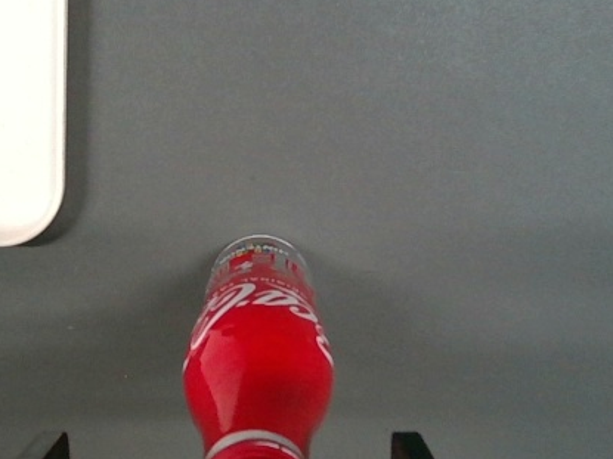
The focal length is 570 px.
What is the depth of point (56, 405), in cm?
31.3
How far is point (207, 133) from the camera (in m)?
0.278
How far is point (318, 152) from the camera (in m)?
0.281
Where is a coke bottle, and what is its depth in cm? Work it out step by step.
Pixel: (257, 366)
Edges: (191, 410), (325, 410)
Apparent size = 325 - 191 = 134 px
Actual size ~ 4.0 cm
Depth = focal length * actual size / apparent size = 570 * 4.0 / 134 = 17.0 cm
